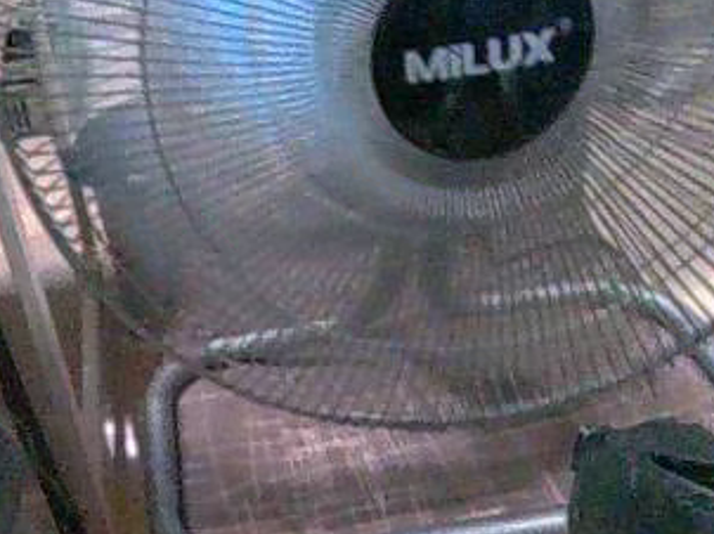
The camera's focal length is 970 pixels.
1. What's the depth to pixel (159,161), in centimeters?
40.7 cm
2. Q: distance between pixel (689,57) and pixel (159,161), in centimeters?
21.1 cm
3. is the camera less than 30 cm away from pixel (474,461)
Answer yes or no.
no
